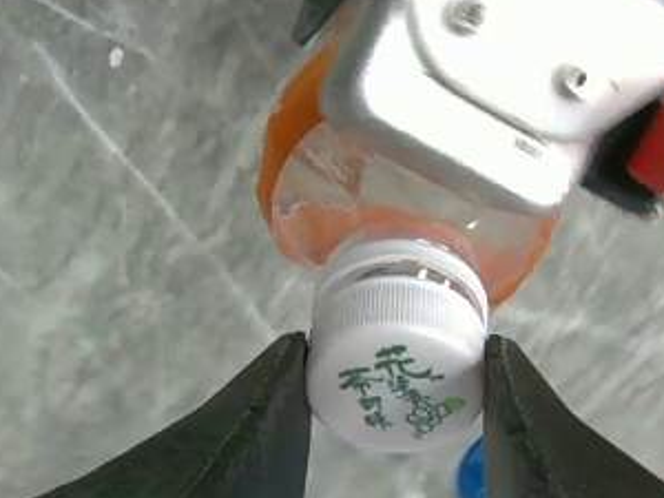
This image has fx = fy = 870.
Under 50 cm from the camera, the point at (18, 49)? yes
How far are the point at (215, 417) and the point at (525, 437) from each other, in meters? 0.037 m
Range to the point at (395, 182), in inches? 6.0 in
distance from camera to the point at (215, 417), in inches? 4.2 in
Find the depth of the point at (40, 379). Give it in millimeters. 437 mm
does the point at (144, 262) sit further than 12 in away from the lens yes
